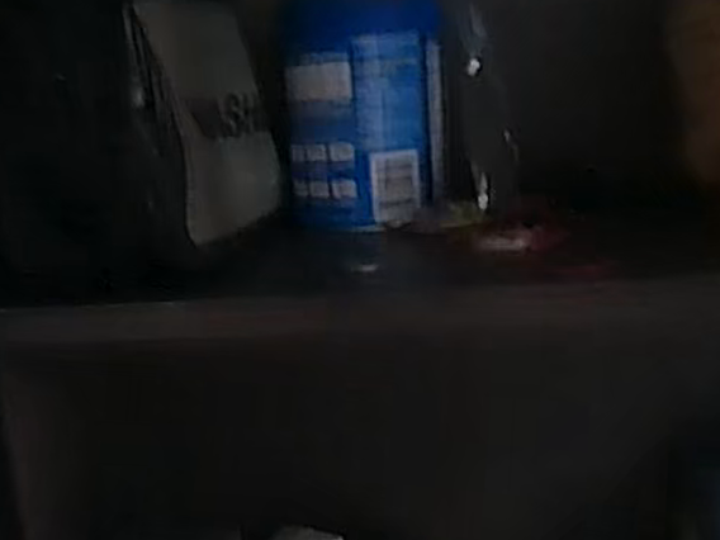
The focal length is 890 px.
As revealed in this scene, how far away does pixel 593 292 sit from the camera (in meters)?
0.655

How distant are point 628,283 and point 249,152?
1.000 feet

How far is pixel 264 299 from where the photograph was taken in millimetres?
546

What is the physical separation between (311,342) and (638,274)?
245mm

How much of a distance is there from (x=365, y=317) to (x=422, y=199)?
96 millimetres

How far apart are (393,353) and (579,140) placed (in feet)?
0.656

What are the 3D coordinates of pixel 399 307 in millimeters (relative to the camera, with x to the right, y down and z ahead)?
(27, 26, 609)

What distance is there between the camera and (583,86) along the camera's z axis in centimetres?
64.3

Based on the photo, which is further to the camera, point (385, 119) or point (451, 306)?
point (451, 306)

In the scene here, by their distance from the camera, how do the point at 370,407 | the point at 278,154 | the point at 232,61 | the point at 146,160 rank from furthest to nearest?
the point at 370,407 > the point at 278,154 > the point at 232,61 > the point at 146,160

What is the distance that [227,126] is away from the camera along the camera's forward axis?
1.577 feet

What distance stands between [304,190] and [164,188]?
0.156 metres

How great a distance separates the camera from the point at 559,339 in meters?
0.657

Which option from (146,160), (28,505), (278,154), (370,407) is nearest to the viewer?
(146,160)

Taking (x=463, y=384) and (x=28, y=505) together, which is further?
(x=463, y=384)

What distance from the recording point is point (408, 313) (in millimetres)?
615

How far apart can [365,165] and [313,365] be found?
0.140m

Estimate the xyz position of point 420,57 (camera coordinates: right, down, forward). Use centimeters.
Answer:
(3.4, -12.3, 53.3)

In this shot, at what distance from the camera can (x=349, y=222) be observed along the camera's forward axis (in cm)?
53.8

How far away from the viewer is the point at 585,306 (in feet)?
2.152

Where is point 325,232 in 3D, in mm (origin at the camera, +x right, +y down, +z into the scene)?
(-22, -23, 549)

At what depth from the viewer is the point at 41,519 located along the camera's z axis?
1.464 feet

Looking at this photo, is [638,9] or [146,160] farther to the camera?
[638,9]
